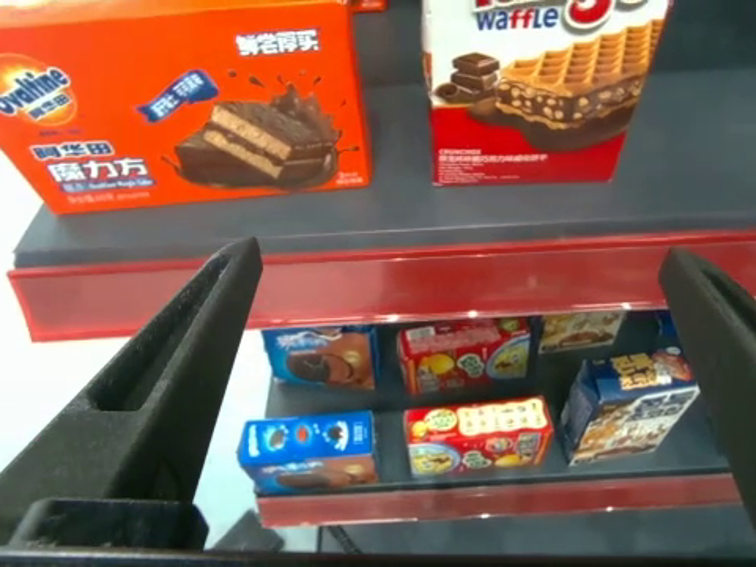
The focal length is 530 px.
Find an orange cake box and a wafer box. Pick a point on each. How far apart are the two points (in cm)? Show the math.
Orange cake box: pixel (151, 103), depth ≈ 22.0 cm
Wafer box: pixel (536, 63), depth ≈ 21.6 cm
Offset across the image ≈ 16.1 cm
Depth offset = 22.0 - 21.6 = 0.4 cm
Straight-line distance = √(offset across the image² + depth offset²) = √(16.1² + 0.4²) = 16.1 cm
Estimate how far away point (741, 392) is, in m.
0.094
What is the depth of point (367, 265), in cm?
24.3
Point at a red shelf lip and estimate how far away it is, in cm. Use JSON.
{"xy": [574, 496], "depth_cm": 52.5}
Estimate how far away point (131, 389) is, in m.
0.086
